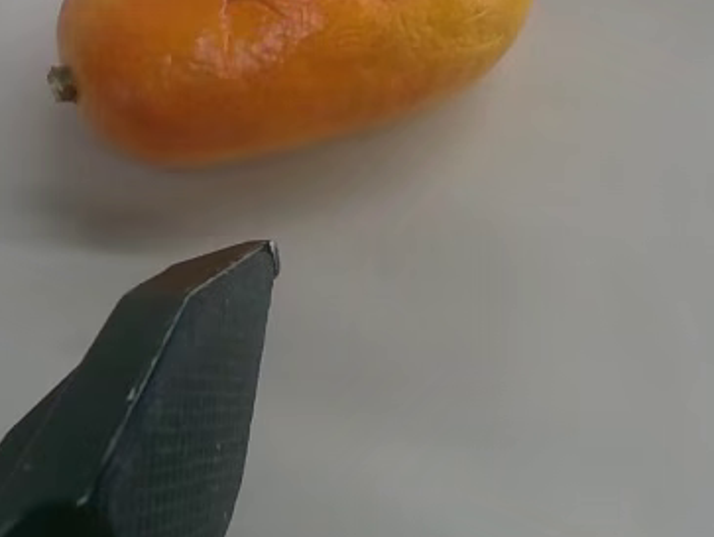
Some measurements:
* **pixel of the mango:** (297, 6)
* **depth reading for pixel (162, 6):** 13 cm
* **pixel (349, 87) compared to pixel (439, 178), nearer:** pixel (349, 87)
